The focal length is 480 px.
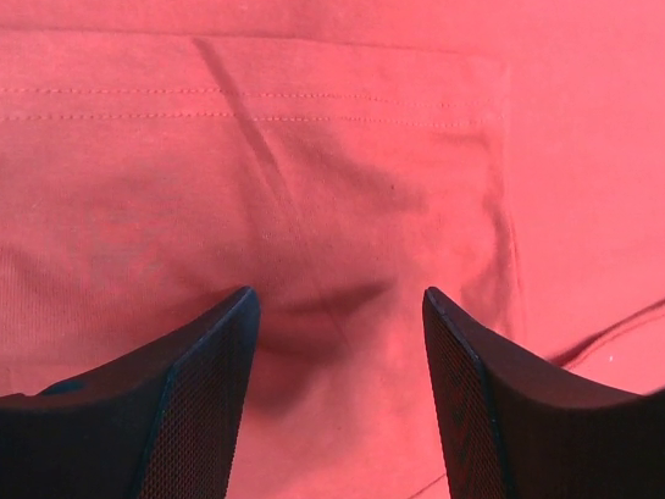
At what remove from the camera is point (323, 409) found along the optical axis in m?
0.167

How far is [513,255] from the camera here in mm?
182

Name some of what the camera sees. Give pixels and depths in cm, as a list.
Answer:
- stitched hem (323,109): 14.3 cm

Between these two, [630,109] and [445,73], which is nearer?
[445,73]

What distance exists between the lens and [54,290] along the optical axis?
0.134 metres

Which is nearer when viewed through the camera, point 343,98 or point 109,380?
point 109,380

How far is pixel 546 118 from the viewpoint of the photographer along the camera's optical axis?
6.77 inches

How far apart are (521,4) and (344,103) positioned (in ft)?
0.239

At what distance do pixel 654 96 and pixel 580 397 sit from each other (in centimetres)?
17.7

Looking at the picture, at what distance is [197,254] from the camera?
0.464ft

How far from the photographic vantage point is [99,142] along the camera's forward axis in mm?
129

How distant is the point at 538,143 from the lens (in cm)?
17.4

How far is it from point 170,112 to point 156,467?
3.61 inches

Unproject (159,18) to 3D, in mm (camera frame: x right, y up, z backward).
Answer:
(-45, 61, -126)

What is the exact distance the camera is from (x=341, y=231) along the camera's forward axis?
15.2cm

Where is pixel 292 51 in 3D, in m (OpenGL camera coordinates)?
(-0.012, 0.057, -0.138)

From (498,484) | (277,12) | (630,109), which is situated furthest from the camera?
(630,109)

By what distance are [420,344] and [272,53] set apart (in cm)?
11.1
